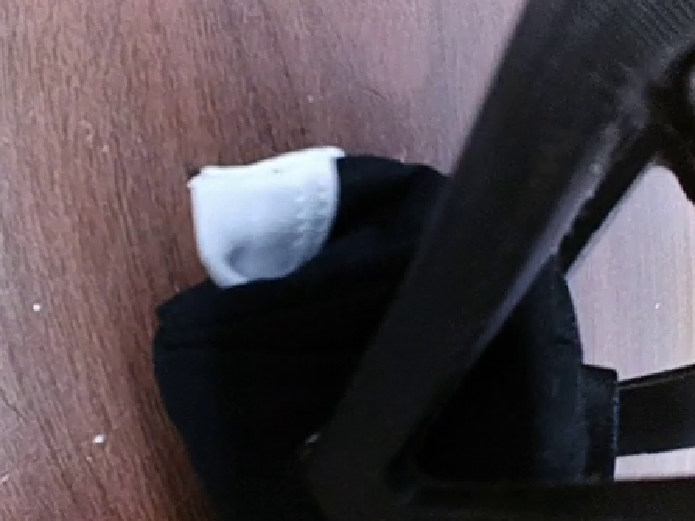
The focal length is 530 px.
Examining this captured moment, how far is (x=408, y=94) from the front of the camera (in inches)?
4.09

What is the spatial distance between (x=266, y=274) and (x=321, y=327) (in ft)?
0.04

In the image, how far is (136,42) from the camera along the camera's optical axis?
75mm

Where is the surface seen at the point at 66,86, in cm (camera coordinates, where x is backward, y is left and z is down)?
(-6.9, 4.2, -2.7)

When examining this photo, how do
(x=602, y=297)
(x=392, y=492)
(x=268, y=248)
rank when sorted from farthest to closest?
(x=602, y=297) → (x=268, y=248) → (x=392, y=492)

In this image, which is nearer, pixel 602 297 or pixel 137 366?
pixel 137 366

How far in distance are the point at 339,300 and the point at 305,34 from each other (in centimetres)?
5.0

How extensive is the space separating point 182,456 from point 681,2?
8.8 cm

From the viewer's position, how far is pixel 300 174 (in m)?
0.09

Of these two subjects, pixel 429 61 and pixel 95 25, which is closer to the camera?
pixel 95 25

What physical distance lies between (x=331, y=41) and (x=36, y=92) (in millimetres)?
53

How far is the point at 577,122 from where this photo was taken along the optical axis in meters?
0.04

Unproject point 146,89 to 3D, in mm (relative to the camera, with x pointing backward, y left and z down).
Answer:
(-76, 31, -27)

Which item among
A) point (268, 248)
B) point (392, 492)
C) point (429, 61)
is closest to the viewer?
point (392, 492)

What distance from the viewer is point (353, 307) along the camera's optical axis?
0.256 ft

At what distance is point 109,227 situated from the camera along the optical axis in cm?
7.4

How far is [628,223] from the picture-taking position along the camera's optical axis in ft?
0.51

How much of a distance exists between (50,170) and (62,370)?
0.03 meters

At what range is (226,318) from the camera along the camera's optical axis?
0.08 metres

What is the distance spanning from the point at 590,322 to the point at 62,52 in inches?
5.69

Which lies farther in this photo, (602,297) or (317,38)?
(602,297)

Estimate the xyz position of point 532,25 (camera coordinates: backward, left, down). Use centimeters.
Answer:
(-3.8, -1.5, -1.9)

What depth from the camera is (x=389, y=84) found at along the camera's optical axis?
101 millimetres
